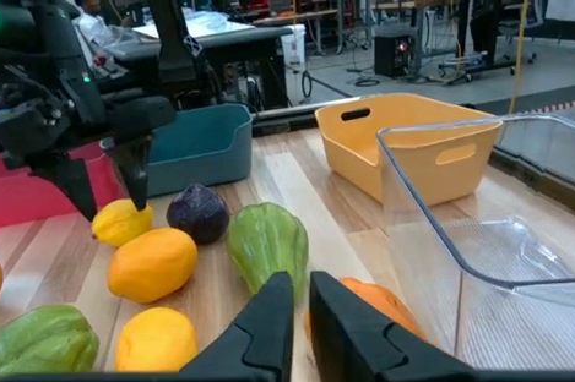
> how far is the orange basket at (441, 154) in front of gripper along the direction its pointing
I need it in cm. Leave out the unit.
29.2
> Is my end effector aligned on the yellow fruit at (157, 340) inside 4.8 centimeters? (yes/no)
no
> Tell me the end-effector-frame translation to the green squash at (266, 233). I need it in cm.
0.8 left, 6.6 down, 21.1 forward
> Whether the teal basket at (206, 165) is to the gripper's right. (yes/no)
no
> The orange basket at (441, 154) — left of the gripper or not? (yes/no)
no
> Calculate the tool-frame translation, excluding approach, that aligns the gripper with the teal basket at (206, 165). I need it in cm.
8.6 left, 5.7 down
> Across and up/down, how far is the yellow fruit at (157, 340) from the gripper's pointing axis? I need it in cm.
7.4 left, 9.3 down
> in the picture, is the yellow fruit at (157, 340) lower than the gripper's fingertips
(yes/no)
yes
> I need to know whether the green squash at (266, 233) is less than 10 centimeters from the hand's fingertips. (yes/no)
no
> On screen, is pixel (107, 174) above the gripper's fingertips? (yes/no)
yes
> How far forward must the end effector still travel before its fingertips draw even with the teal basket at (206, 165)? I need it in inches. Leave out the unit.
16.9
